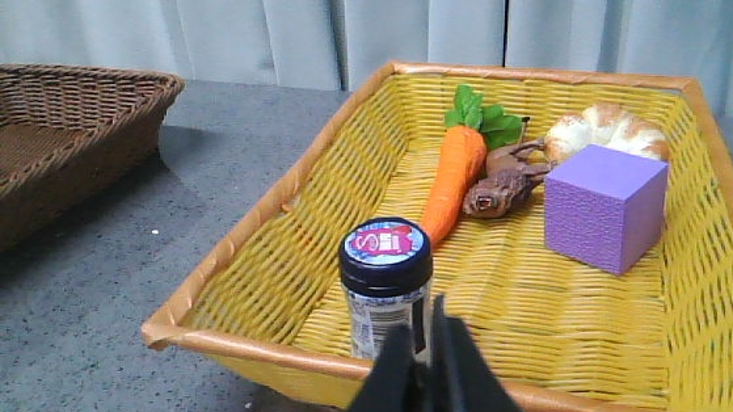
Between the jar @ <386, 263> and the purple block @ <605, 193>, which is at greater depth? The purple block.
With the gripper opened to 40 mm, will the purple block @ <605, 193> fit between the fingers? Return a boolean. False
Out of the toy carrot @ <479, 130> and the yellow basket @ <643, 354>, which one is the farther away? The toy carrot.
